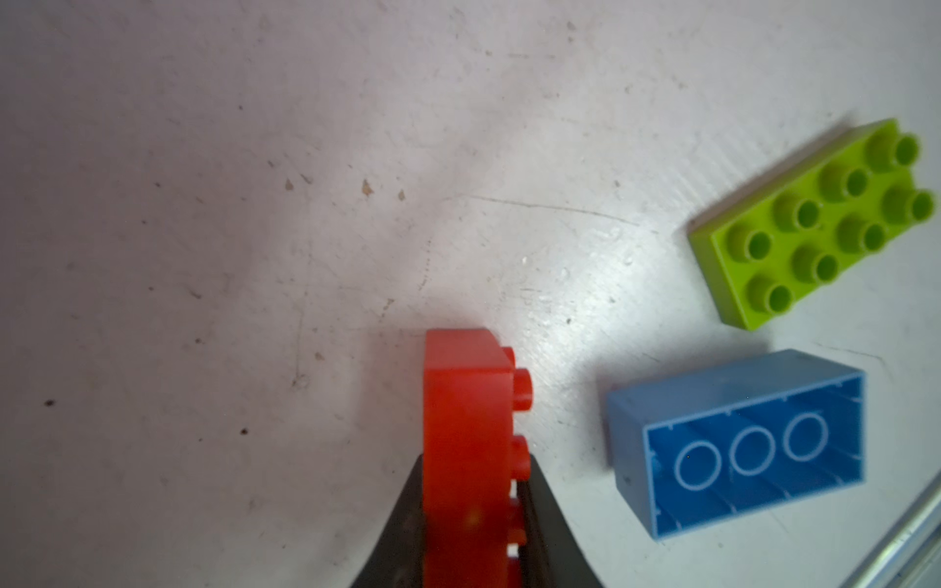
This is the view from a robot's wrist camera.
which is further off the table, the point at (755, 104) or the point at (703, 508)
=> The point at (703, 508).
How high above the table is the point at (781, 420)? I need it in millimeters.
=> Approx. 20 millimetres.
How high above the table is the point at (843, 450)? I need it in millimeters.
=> Approx. 21 millimetres.
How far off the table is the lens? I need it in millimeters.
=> Approx. 96 millimetres.
